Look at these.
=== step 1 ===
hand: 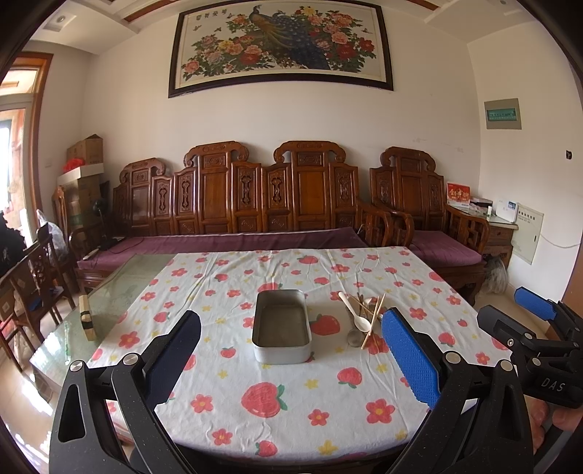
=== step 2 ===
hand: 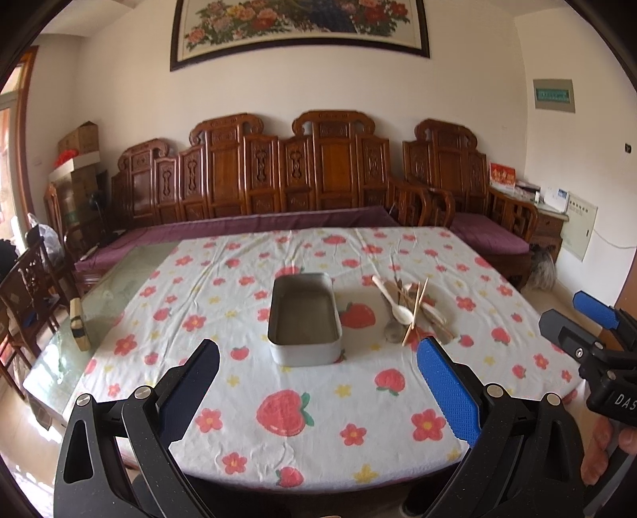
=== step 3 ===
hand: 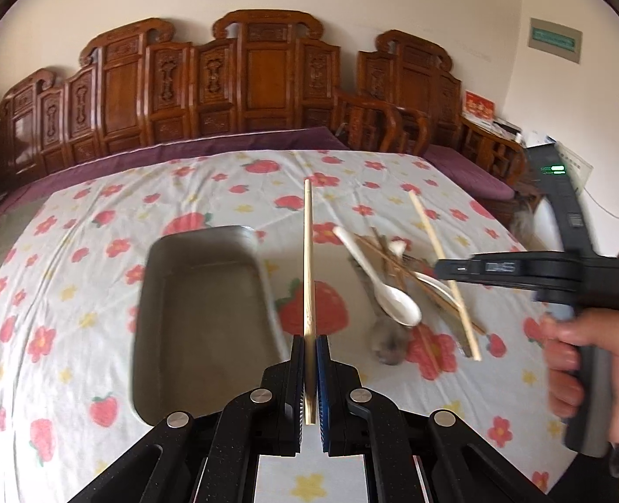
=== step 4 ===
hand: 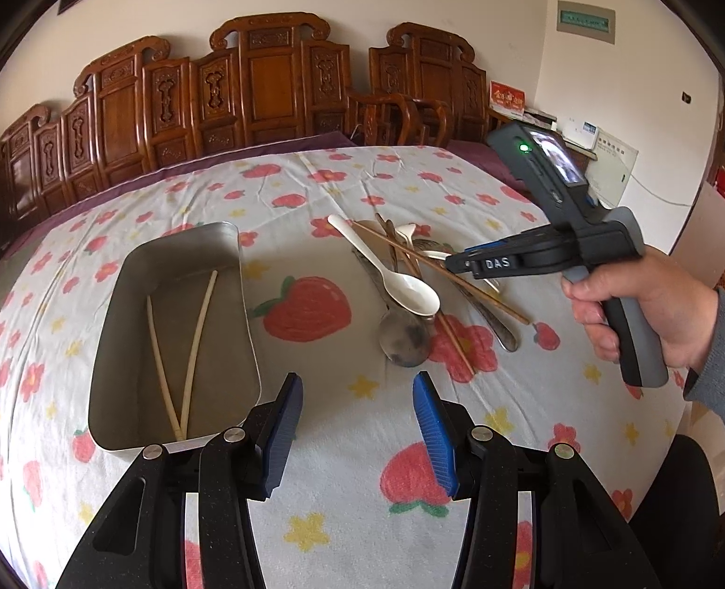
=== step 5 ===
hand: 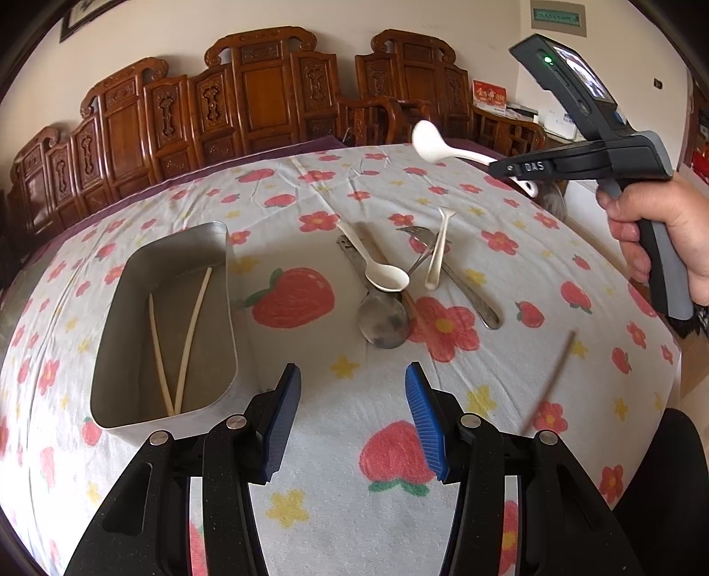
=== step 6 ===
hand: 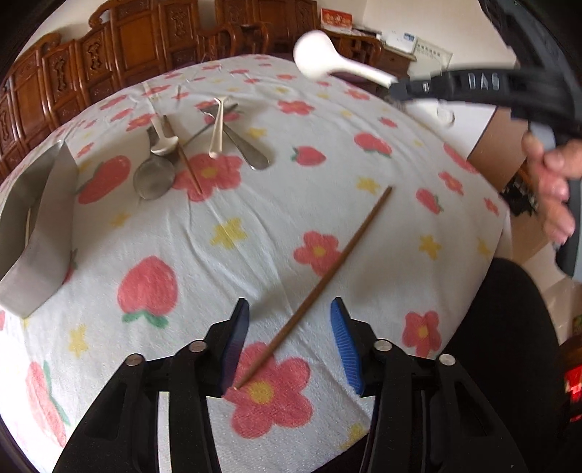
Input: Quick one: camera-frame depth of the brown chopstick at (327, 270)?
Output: Approx. 0.15 metres
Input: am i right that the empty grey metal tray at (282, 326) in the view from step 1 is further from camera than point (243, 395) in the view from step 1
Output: Yes
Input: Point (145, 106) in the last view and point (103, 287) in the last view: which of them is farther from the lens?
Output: Point (145, 106) in the last view
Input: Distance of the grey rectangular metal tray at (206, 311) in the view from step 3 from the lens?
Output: Approx. 0.27 metres
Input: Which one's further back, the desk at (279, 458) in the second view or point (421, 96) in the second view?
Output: Point (421, 96) in the second view
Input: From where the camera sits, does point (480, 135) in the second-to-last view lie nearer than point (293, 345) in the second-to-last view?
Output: No
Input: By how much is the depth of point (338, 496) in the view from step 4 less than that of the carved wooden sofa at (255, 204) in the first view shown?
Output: 1.43 metres
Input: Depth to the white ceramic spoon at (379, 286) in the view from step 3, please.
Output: Approx. 0.30 metres
